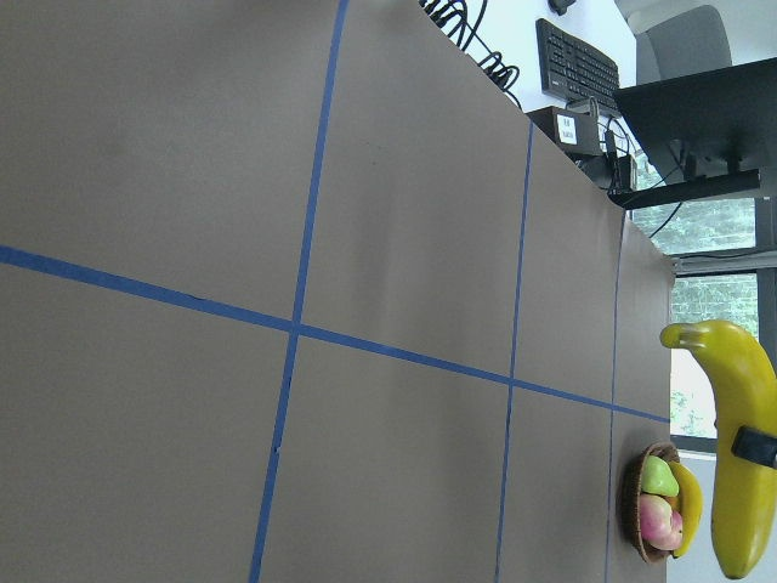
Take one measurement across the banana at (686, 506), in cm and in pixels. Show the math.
Real span ≈ 16.2 cm
Endpoints: (684, 466), (689, 548)
Span in pixels = sqrt((689 - 684)^2 + (548 - 466)^2) = 82 px
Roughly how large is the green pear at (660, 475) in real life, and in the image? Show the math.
Real span ≈ 6.8 cm
Endpoints: (659, 494), (662, 459)
Span in pixels = sqrt((662 - 659)^2 + (494 - 459)^2) = 35 px
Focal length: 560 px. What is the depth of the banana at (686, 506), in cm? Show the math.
Distance = focal length * real span / span in pixels = 560 * 16.2 / 82 = 110.6 cm
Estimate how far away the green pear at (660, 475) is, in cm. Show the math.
Distance = focal length * real span / span in pixels = 560 * 6.8 / 35 = 108.8 cm
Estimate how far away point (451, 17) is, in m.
0.789
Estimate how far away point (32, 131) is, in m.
0.341
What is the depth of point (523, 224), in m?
0.827
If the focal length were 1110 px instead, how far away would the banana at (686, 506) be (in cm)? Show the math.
Distance = focal length * real span / span in pixels = 1110 * 16.2 / 82 = 219.3 cm
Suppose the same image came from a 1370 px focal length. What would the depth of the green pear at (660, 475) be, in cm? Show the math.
Distance = focal length * real span / span in pixels = 1370 * 6.8 / 35 = 266.2 cm
